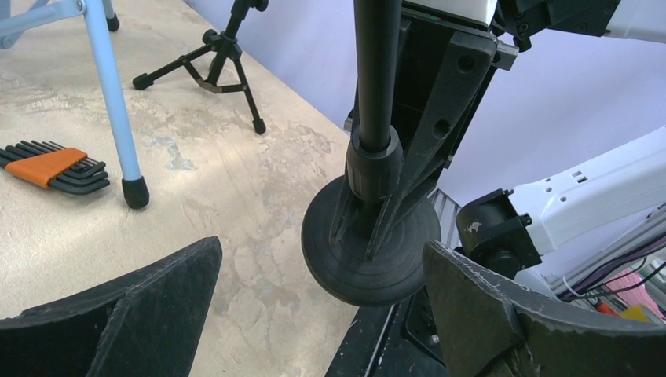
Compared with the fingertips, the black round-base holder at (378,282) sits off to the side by 4 centimeters right.
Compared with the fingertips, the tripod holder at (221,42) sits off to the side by 14 centimeters left.
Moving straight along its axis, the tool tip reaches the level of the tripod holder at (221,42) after 35 centimeters.
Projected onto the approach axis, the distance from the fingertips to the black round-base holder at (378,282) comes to 3 centimeters.
